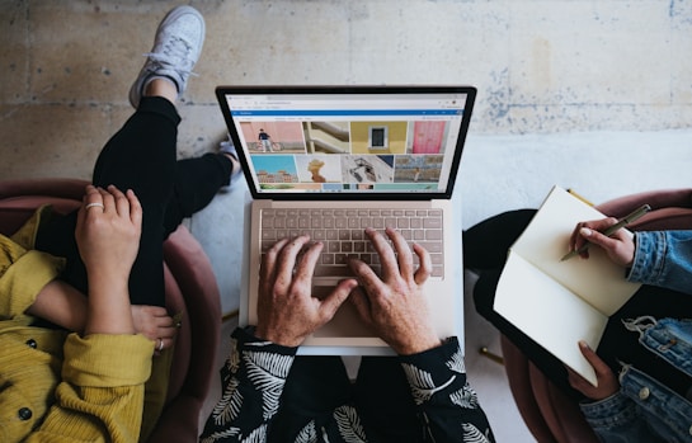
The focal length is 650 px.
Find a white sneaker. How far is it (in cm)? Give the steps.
Pixel: (173, 51)
Edges: (136, 107), (196, 9)
Size in the image = sqrt((196 - 136)**2 + (107 - 9)**2) = 115 px
True size ~ 22.4 cm
Depth = focal length * true size / size in the image = 650 * 22.4 / 115 = 126.6 cm
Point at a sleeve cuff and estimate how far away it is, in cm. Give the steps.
Pixel: (107, 359)
Edges: (64, 362), (151, 357)
Size in the image = sqrt((151 - 64)**2 + (362 - 357)**2) = 87 px
True size ~ 11.8 cm
Depth = focal length * true size / size in the image = 650 * 11.8 / 87 = 88.2 cm
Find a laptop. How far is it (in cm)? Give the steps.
Pixel: (351, 185)
Edges: (297, 86), (439, 335)
Size in the image = sqrt((439 - 297)**2 + (335 - 86)**2) = 287 px
True size ~ 40.0 cm
Depth = focal length * true size / size in the image = 650 * 40.0 / 287 = 90.6 cm
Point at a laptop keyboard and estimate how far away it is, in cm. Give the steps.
Pixel: (353, 234)
Edges: (260, 230), (442, 238)
Size in the image = sqrt((442 - 260)**2 + (238 - 230)**2) = 182 px
True size ~ 26.8 cm
Depth = focal length * true size / size in the image = 650 * 26.8 / 182 = 95.7 cm
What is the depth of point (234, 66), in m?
1.432
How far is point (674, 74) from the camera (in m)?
1.405
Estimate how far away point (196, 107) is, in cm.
142.4
